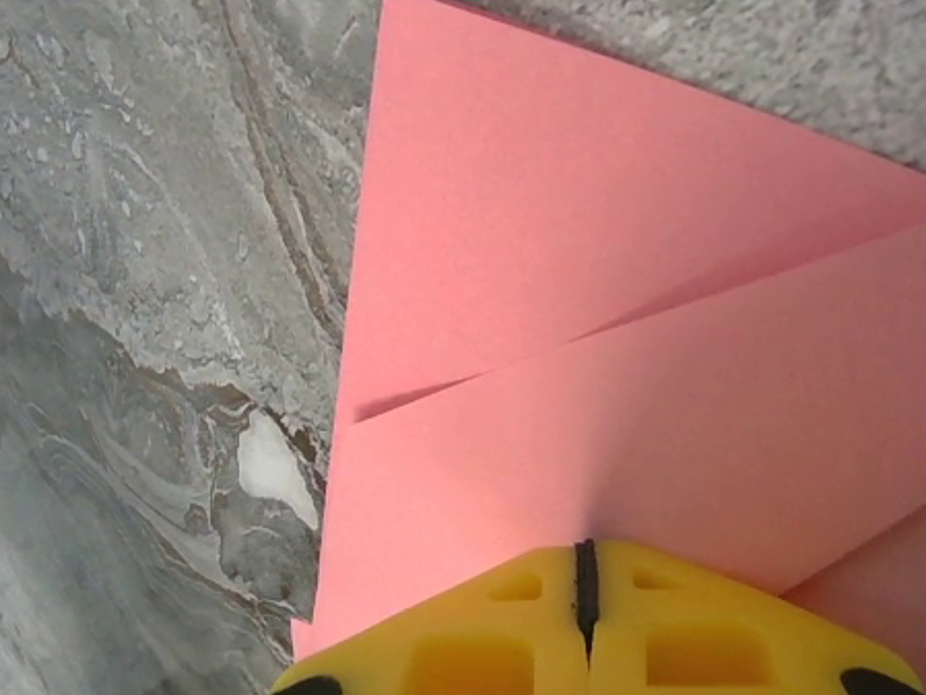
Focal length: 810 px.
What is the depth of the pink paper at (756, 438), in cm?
8.0
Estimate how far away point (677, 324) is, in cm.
7.9
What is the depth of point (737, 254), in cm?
7.4
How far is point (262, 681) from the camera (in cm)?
15.2
